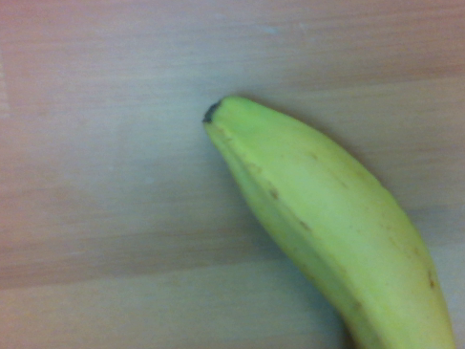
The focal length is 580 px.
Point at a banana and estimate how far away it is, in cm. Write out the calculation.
Position in the image: (339, 225)
Edges: (310, 279), (412, 226)
Size in the image = sqrt((412 - 310)^2 + (279 - 226)^2) = 115 px
Real size: about 3.0 cm
Distance from the camera = focal length * real size / size in the image = 580 * 3.0 / 115 = 15.1 cm
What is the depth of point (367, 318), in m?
0.144
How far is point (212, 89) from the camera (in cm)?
16.4
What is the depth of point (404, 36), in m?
0.163
